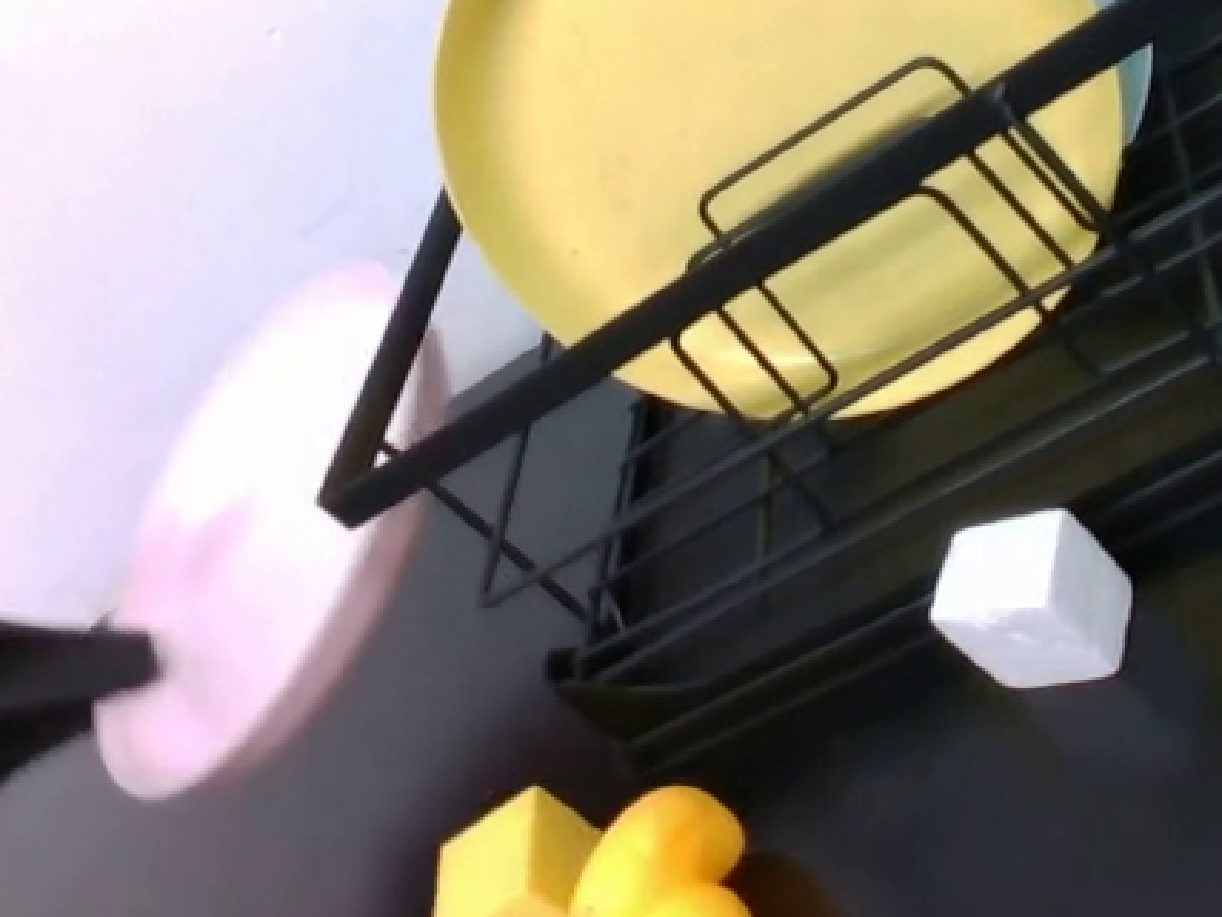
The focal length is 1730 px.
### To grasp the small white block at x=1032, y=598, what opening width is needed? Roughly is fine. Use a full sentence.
From the image, the width of the small white block at x=1032, y=598 is estimated at 5 centimeters.

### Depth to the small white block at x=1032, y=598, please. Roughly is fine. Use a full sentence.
The z-distance from the camera to the small white block at x=1032, y=598 is 42 centimeters.

